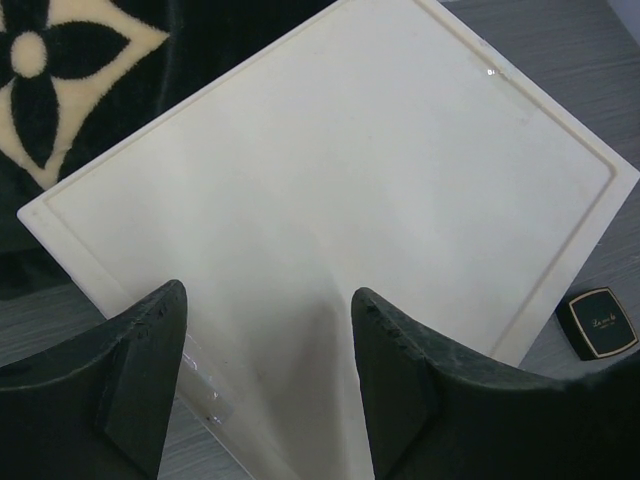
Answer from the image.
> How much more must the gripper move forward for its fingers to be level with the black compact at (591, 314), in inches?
5.7 in from the fingertips.
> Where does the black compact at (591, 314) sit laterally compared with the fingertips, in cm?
33.3 cm right, roughly.
